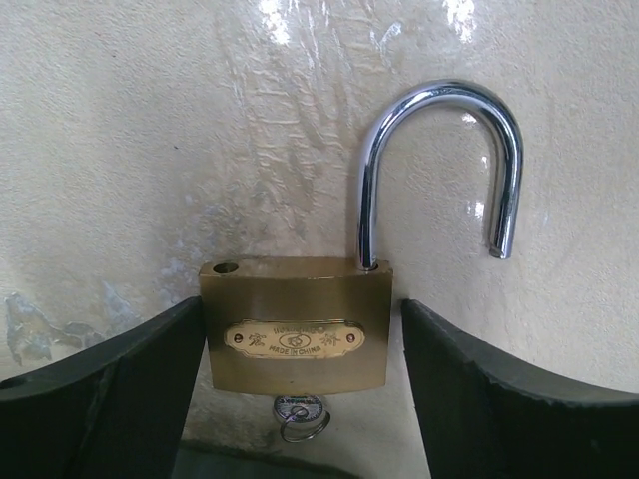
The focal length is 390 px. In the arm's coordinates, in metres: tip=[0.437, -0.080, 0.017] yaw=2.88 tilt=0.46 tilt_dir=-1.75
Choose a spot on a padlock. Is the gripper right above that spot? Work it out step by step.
Padlock: at (298, 324)
Going straight down, the gripper lands at: (304, 306)
Gap right in the picture ≈ -0.001 m
Gap up in the picture ≈ 0.001 m
Picture right, in the arm's axes = (cos(yaw), sin(yaw)) = (cos(2.88), sin(2.88)) = (-0.966, 0.259)
Picture up, in the arm's axes = (-sin(yaw), cos(yaw)) = (-0.259, -0.966)
Move = gap right × picture right + gap up × picture up = -0.001 × (-0.966, 0.259) + 0.001 × (-0.259, -0.966) = (0.001, -0.001) m
Goal = tip + move = (0.437, -0.080) + (0.001, -0.001) = (0.438, -0.081) m
Length of the move = √(0.001² + (-0.001)²) = 0.001 m
Lined up (within 0.02 m)? 0.001 < 0.02, so yes
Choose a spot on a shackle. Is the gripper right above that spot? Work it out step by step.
Shackle: at (466, 95)
Going straight down, the gripper lands at: (304, 306)
Gap right in the picture ≈ 0.052 m
Gap up in the picture ≈ 0.076 m
Picture right, in the arm's axes = (cos(yaw), sin(yaw)) = (cos(2.88), sin(2.88)) = (-0.966, 0.259)
Picture up, in the arm's axes = (-sin(yaw), cos(yaw)) = (-0.259, -0.966)
Move = gap right × picture right + gap up × picture up = 0.052 × (-0.966, 0.259) + 0.076 × (-0.259, -0.966) = (-0.070, -0.060) m
Goal = tip + move = (0.437, -0.080) + (-0.070, -0.060) = (0.367, -0.140) m
Length of the move = √((-0.070)² + (-0.060)²) = 0.092 m
Lined up (within 0.02 m)? 0.092 ≥ 0.02, so no
